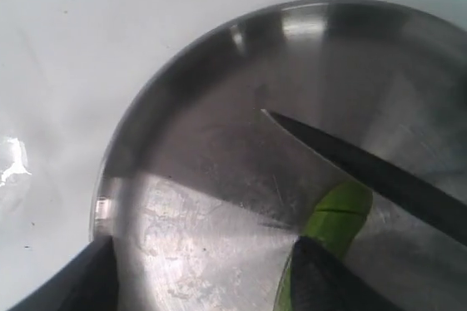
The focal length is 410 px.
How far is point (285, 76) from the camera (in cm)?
23.2
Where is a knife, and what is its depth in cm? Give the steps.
Pixel: (419, 198)
Opposite edges: (362, 182), (377, 157)
Span in the image = sqrt((377 - 362)^2 + (182 - 157)^2) = 29 px
True span: about 1.6 cm
Distance = focal length * true span / span in the image = 410 * 1.6 / 29 = 22.6 cm
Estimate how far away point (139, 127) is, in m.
0.24
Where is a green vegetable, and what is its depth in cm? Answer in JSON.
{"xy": [338, 217], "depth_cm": 22.2}
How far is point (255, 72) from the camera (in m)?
0.23
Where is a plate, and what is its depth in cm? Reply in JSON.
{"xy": [209, 192], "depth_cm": 24.2}
